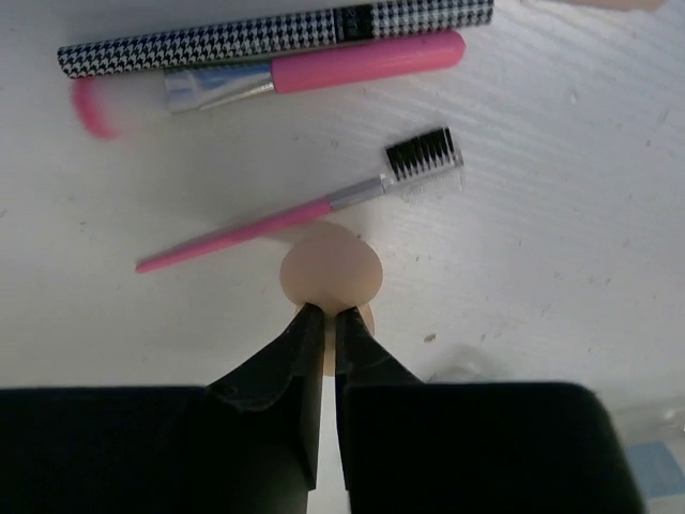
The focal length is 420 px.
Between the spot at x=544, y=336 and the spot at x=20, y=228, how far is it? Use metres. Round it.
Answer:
Close to 0.23m.
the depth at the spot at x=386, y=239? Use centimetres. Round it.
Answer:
The camera is 17cm from the spot at x=386, y=239.
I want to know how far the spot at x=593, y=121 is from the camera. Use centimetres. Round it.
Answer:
It's roughly 14cm from the lens.
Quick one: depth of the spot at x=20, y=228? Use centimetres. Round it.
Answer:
16cm from the camera.
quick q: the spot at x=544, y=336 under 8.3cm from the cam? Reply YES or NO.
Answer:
NO
